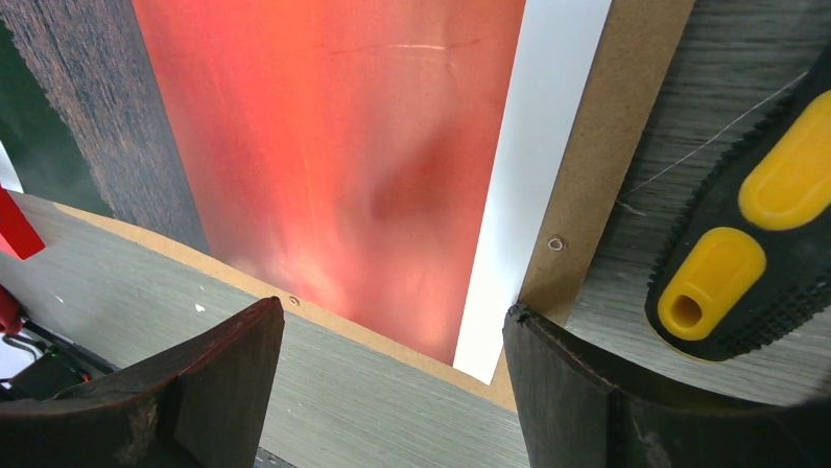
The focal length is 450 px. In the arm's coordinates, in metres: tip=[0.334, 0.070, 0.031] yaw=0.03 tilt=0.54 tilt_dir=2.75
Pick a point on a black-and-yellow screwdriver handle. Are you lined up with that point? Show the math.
Black-and-yellow screwdriver handle: at (752, 266)
Where the gripper would land: (417, 277)
Error right in the picture ≈ 0.080 m
Error up in the picture ≈ 0.055 m
Picture right, in the arm's axes = (cos(yaw), sin(yaw)) = (cos(0.03), sin(0.03)) = (1.000, 0.030)
Picture up, in the arm's axes = (-sin(yaw), cos(yaw)) = (-0.030, 1.000)
Move = error right * picture right + error up * picture up = 0.080 * (1.000, 0.030) + 0.055 * (-0.030, 1.000) = (0.078, 0.057) m
Goal = tip + move = (0.334, 0.070) + (0.078, 0.057) = (0.412, 0.127) m
Distance to move = sqrt(0.078^2 + 0.057^2) = 0.097 m
Lined up (within 0.02 m)? 0.097 >= 0.02, so no
